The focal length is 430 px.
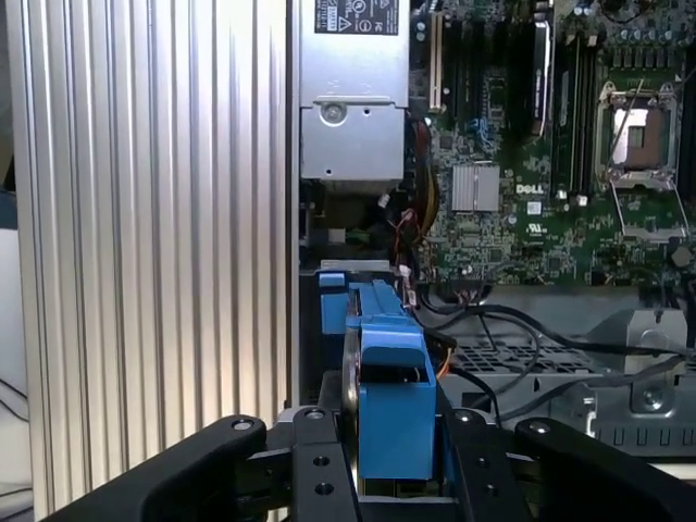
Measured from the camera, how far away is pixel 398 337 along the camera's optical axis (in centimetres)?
12.3

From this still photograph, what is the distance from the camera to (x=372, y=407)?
11.6 cm

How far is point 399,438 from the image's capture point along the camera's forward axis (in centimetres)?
11.6

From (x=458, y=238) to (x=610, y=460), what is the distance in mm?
329

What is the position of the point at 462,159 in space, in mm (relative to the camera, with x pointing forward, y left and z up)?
(406, -108, 101)

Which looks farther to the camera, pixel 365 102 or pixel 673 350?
pixel 673 350

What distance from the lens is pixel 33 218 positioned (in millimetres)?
428

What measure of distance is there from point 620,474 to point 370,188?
0.251m

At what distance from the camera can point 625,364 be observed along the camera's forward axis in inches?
13.46

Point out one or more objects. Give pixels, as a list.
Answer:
- cables (512, 320)

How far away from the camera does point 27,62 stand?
0.418m

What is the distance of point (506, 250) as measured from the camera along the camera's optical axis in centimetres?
41.5

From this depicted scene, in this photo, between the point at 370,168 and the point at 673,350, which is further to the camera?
the point at 673,350

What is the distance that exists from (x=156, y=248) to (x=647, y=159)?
1.605 ft

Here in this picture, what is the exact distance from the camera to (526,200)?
1.347 feet

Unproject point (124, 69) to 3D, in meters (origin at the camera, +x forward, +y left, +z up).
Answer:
(0.416, 0.220, 0.193)

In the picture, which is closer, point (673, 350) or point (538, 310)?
point (673, 350)

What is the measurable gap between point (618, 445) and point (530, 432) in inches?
12.39
